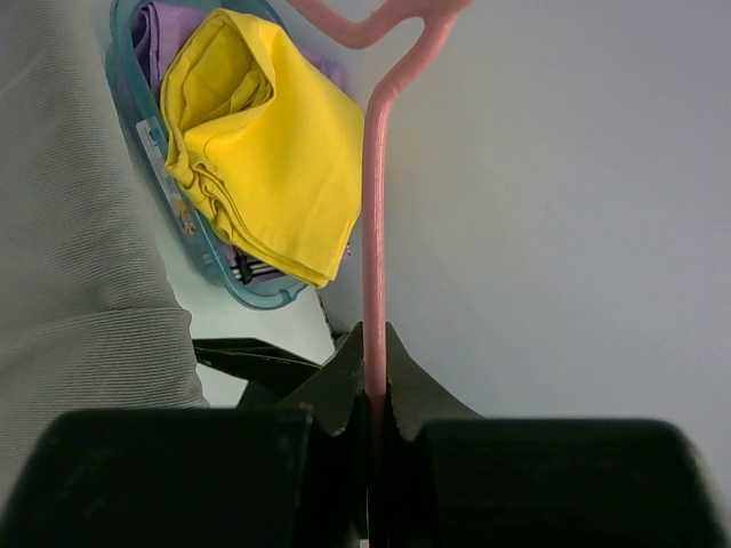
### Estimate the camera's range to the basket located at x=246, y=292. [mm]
That's 498 millimetres.

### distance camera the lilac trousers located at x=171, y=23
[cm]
Depth: 44.3 centimetres.

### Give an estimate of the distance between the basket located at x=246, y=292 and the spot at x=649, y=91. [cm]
Best guess: 47.8 centimetres.

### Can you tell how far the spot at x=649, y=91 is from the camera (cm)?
That's 45.6 centimetres.

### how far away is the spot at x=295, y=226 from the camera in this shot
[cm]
53.8 centimetres, roughly.

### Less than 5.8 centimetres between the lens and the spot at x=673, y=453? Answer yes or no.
Yes.

